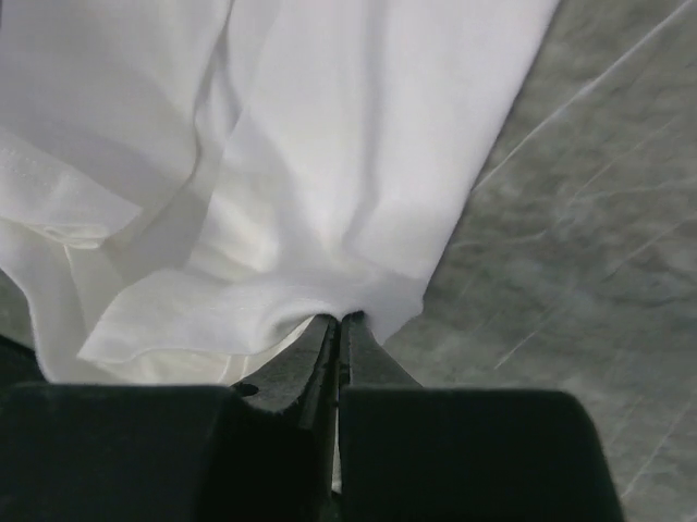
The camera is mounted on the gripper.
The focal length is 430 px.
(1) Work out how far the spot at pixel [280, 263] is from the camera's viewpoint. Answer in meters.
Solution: 0.214
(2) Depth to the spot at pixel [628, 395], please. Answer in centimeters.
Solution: 21.9
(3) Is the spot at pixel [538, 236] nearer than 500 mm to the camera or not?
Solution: yep
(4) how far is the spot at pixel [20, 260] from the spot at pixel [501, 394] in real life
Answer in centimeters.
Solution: 23.0
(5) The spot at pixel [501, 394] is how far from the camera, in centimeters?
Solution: 3.3
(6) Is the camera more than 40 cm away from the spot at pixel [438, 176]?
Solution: nope
